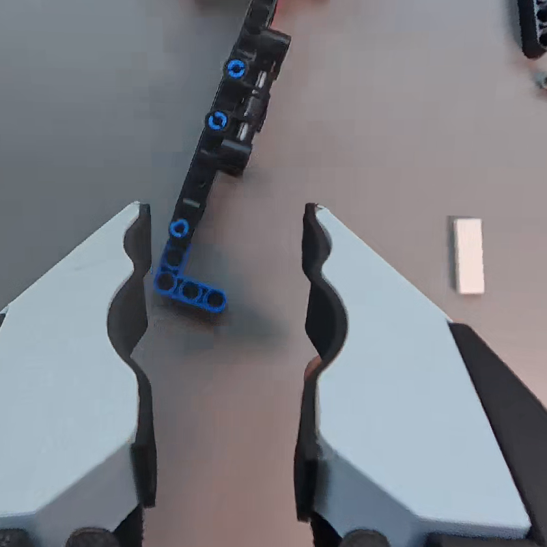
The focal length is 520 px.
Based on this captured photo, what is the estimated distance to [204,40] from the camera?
16.9cm

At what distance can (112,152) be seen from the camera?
0.164 m

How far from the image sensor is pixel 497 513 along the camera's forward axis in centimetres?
6.7

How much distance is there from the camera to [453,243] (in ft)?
0.578

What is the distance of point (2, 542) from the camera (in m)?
0.059

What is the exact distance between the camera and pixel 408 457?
7.2 centimetres

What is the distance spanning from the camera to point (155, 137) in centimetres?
16.6

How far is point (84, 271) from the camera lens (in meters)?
0.102
